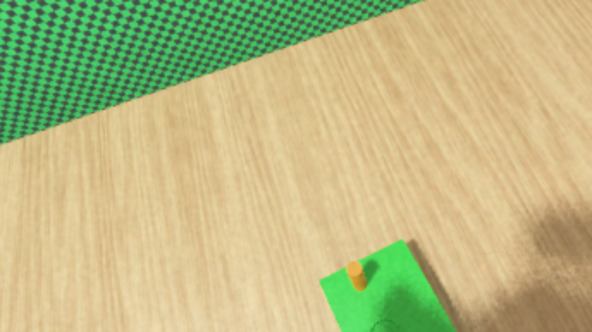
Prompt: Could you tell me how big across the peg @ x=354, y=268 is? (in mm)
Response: 9

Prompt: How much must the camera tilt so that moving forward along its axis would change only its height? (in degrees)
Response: 33

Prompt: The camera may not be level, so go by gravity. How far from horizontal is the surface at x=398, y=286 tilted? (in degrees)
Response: 0

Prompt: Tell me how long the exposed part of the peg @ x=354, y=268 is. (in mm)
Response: 34

